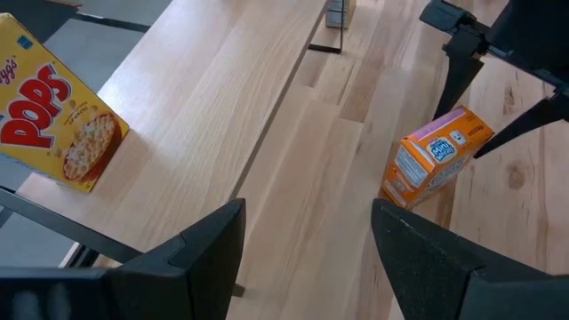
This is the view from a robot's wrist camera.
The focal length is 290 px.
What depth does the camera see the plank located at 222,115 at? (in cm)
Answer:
Approximately 27 cm.
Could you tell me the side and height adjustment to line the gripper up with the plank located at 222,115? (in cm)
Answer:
Left by 7 cm / up by 0 cm.
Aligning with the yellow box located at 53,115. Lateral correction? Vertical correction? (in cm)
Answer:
Left by 18 cm / up by 2 cm.
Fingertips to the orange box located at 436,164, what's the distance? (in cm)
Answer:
Approximately 18 cm.
